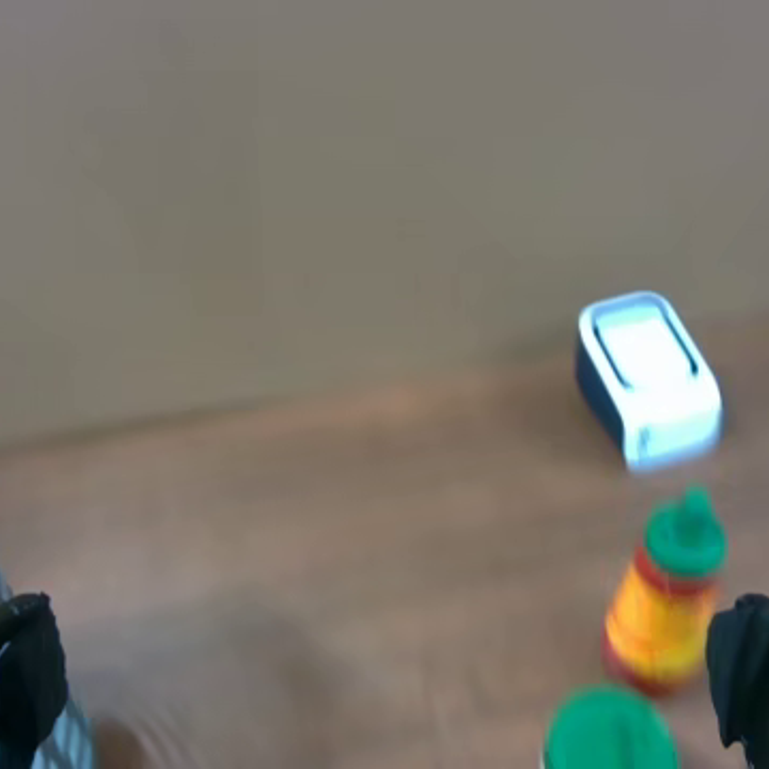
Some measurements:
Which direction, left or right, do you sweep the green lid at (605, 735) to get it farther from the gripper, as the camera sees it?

right

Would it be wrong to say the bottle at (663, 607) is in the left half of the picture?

yes

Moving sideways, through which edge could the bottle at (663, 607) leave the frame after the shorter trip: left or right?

right

